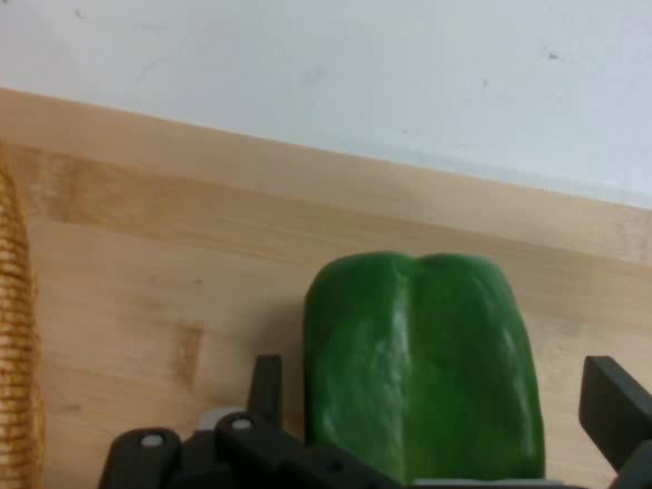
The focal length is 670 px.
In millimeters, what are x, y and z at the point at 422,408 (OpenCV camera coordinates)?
(24, 41, 169)

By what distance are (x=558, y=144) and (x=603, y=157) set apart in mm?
17

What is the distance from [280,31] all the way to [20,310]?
15.9cm

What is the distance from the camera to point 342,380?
0.564 feet

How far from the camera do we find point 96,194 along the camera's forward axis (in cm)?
24.6

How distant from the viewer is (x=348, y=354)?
174 millimetres

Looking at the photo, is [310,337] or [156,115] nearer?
[310,337]

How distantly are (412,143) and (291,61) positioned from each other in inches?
2.27

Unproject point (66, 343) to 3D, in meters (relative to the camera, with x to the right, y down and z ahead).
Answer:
(-0.089, 0.034, 0.233)

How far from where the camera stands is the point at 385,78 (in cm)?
26.7

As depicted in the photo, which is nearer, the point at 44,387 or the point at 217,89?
the point at 44,387

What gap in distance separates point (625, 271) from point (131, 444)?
0.616ft

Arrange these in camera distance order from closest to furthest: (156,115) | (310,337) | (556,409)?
(310,337) → (556,409) → (156,115)

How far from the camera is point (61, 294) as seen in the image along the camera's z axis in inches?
9.34

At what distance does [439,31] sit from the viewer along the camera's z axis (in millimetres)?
271

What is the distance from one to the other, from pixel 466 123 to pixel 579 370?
10.0 centimetres

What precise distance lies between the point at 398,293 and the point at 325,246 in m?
0.068

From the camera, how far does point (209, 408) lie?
0.229 m

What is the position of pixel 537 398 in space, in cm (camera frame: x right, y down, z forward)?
(5.3, 3.9, 17.1)

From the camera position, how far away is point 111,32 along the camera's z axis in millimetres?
268

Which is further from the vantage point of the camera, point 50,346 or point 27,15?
point 27,15

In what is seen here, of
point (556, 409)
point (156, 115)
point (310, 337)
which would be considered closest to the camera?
point (310, 337)

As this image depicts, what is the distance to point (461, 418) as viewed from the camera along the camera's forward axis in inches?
6.61
